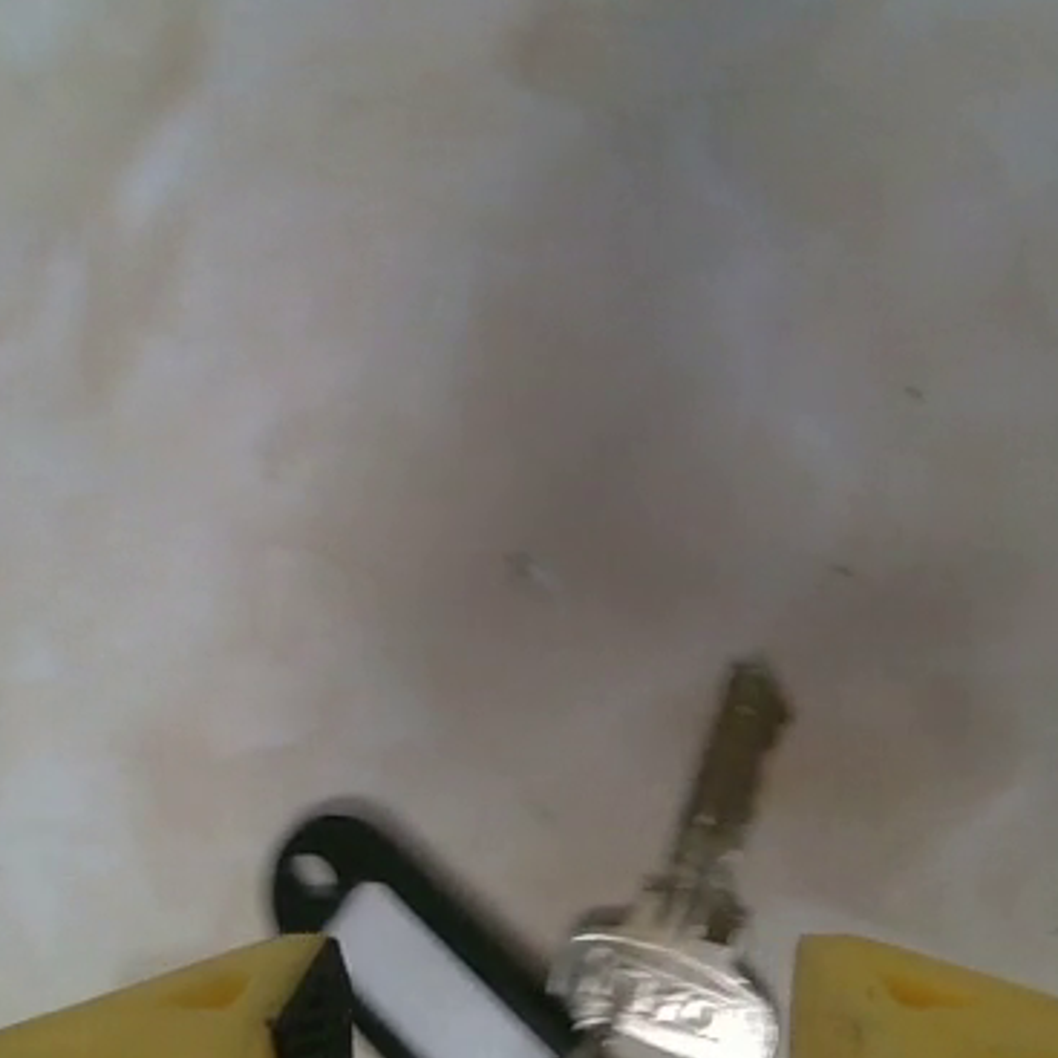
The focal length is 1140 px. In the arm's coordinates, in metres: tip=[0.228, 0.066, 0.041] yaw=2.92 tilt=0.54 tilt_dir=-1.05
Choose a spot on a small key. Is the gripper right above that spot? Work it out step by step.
Small key: at (652, 970)
Spot straight below the gripper: (677, 868)
Offset right in the image ≈ -0.003 m
Offset up in the image ≈ -0.011 m
Image right, in the arm's axes = (cos(yaw), sin(yaw)) = (cos(2.92), sin(2.92)) = (-0.976, 0.220)
Image up, in the arm's axes = (-sin(yaw), cos(yaw)) = (-0.220, -0.976)
Move = offset right × image right + offset up × image up = -0.003 × (-0.976, 0.220) + (-0.011) × (-0.220, -0.976) = (0.005, 0.010) m
New position = tip + move = (0.228, 0.066) + (0.005, 0.010) = (0.233, 0.076) m
Distance to move = √(0.005² + 0.010²) = 0.011 m
Lined up (within 0.02 m)? 0.011 < 0.02, so yes
